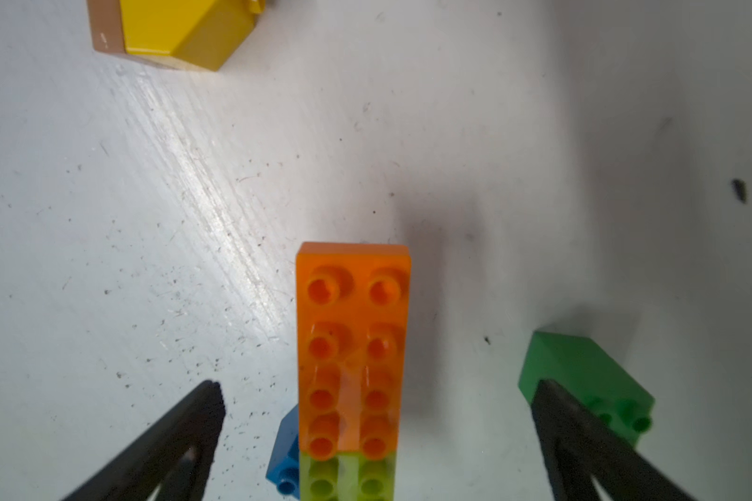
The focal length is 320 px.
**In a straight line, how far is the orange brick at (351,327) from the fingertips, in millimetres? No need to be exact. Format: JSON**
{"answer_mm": 22}

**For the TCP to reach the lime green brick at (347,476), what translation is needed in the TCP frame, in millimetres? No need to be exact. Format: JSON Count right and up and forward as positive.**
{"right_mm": -10, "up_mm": -32, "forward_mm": -4}

